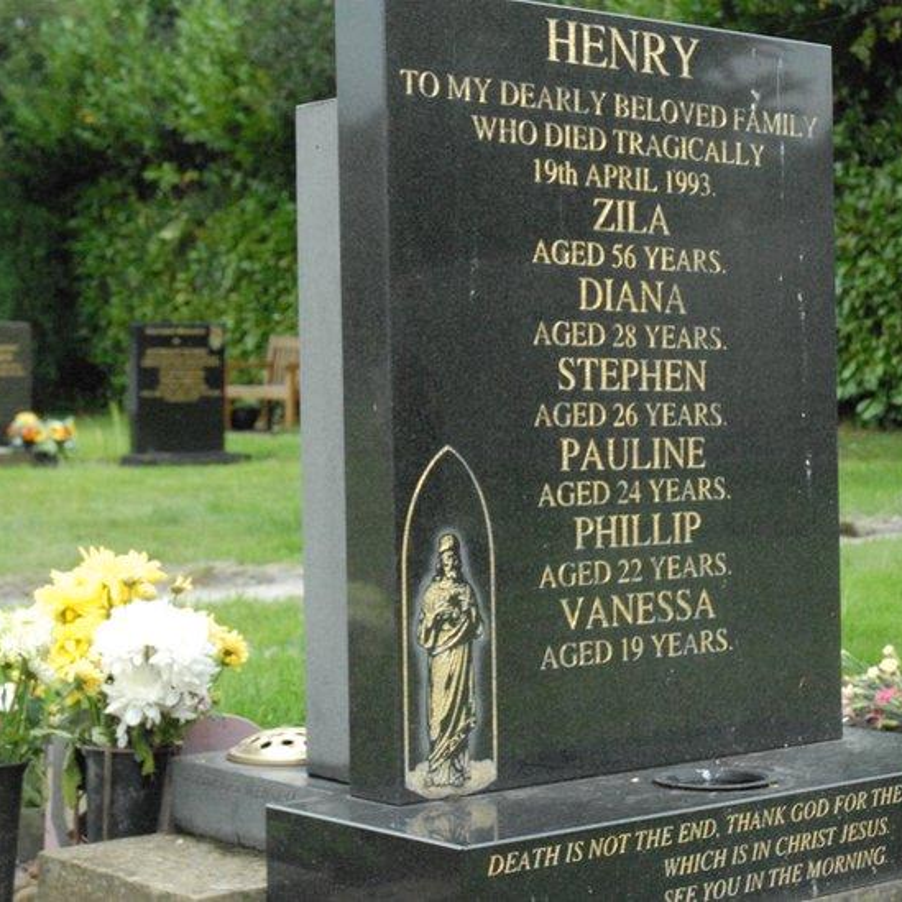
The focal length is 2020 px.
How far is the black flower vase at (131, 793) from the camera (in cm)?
487.1
